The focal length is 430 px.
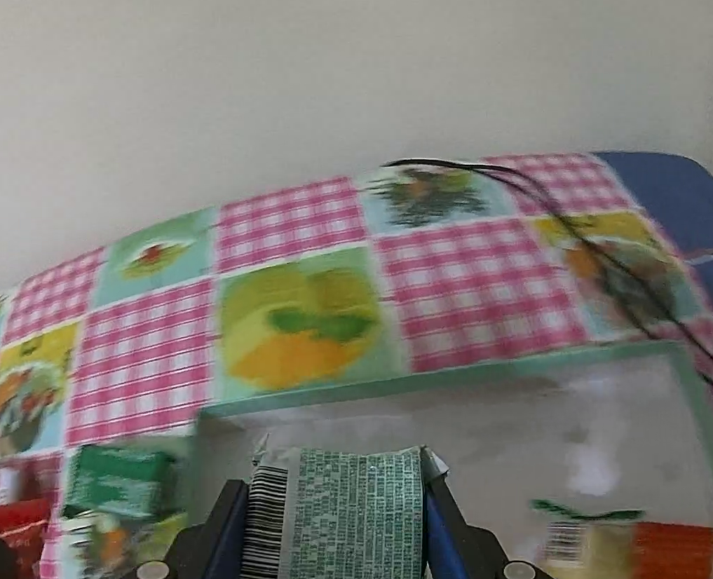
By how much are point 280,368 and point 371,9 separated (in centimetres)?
29.9

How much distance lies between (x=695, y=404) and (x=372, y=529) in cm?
21.8

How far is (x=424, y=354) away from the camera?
0.254m

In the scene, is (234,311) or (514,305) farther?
(234,311)

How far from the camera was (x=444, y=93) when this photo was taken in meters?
0.364

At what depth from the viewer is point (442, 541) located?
3.37 inches

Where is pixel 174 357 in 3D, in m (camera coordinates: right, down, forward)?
(-0.124, 0.043, 0.274)

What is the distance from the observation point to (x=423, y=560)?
0.091m

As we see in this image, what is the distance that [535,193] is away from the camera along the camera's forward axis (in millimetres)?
346

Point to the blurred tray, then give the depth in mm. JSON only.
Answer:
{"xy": [547, 366], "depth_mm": 218}

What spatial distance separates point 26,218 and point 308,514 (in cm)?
43.2

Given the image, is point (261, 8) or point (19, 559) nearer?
point (19, 559)

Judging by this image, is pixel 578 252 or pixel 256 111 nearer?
pixel 578 252

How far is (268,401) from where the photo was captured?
0.218 metres

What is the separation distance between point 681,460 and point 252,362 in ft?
0.897

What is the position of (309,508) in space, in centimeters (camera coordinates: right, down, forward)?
(-1.2, 5.6, 10.0)

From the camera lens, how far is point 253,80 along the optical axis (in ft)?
1.090

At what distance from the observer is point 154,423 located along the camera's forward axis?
0.797ft
